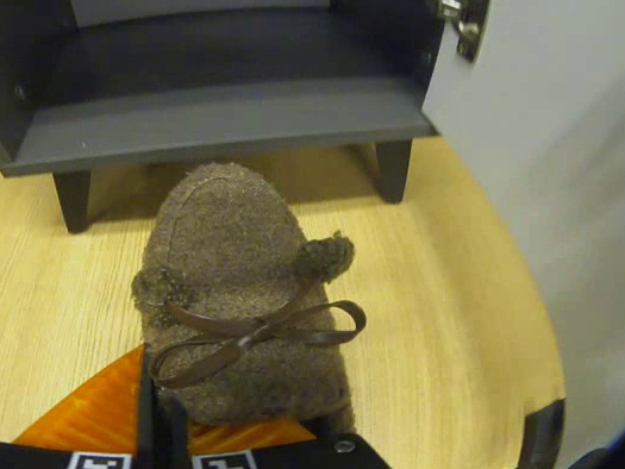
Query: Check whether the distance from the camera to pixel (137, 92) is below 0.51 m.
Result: yes
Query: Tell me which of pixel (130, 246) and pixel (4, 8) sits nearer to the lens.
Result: I'd say pixel (4, 8).
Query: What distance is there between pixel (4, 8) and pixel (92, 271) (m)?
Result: Close to 0.262 m.
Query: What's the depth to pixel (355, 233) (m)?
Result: Approximately 0.343 m.
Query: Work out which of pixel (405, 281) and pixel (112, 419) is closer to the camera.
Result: Pretty sure it's pixel (112, 419).
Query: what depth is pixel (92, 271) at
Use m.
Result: Looks like 0.283 m.
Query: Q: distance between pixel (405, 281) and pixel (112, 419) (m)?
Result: Estimated: 0.265 m.
